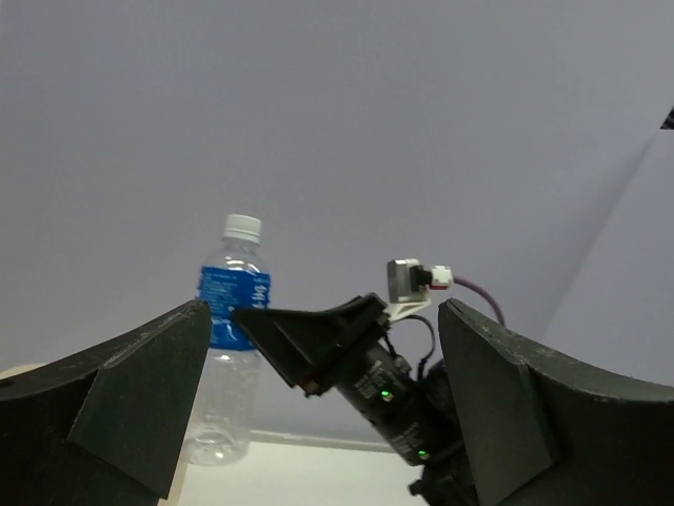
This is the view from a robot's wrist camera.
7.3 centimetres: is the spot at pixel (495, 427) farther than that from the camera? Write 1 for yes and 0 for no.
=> 1
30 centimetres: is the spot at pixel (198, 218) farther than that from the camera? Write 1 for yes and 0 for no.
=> 1
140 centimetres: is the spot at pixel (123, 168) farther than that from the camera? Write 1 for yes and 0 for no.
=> 0
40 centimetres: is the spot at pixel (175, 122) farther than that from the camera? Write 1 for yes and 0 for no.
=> 1
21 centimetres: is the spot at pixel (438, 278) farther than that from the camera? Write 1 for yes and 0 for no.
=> 1
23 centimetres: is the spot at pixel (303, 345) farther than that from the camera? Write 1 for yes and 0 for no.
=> 1
